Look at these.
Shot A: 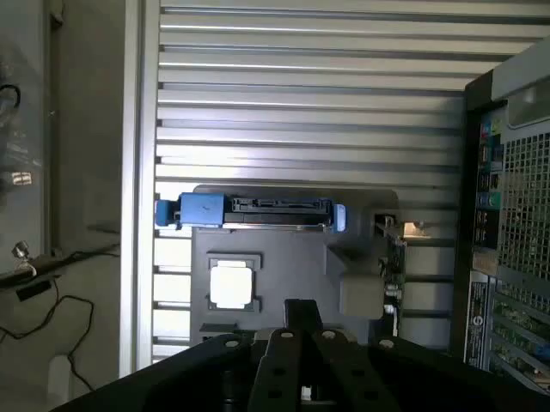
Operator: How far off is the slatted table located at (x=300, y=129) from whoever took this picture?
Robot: 36.4 cm or so.
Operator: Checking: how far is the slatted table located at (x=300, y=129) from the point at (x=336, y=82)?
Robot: Estimated: 6.3 cm.
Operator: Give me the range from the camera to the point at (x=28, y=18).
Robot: It's 110.4 cm away.
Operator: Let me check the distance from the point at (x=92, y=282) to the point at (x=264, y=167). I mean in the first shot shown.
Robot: About 114.2 cm apart.
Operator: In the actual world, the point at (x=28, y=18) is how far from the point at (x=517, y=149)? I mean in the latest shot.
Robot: 142.9 cm or so.
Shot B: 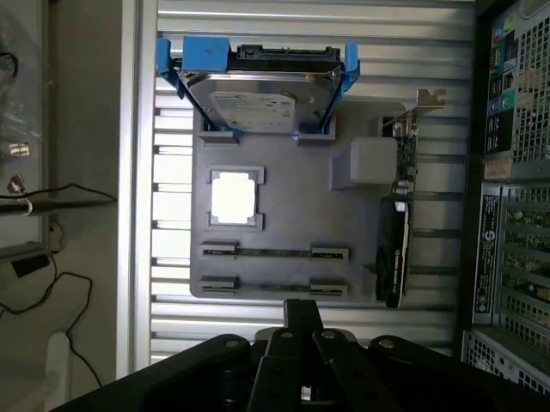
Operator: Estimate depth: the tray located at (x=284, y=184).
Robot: Somewhere near 34.6 cm.
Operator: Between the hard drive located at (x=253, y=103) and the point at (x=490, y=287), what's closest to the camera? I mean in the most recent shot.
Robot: The hard drive located at (x=253, y=103).
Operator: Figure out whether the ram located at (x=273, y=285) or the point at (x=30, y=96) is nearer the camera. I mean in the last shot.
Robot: The closer one is the ram located at (x=273, y=285).
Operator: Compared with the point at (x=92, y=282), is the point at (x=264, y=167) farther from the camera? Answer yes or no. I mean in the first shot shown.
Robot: no
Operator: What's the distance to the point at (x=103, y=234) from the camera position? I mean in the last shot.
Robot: 122.6 cm, roughly.
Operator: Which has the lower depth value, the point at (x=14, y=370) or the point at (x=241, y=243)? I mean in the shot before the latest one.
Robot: Should be the point at (x=241, y=243).
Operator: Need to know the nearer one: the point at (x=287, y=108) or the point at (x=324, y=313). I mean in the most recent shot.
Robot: The point at (x=287, y=108) is the nearer one.
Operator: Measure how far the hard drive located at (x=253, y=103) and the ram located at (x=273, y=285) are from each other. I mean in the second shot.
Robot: Roughly 18.8 cm in a straight line.
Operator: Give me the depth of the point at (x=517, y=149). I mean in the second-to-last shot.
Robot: It's 28.5 cm away.
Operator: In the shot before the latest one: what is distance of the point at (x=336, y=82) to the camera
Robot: The camera is 36.1 cm from the point at (x=336, y=82).
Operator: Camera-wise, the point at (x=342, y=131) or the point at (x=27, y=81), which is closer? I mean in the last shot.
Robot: The closer one is the point at (x=342, y=131).
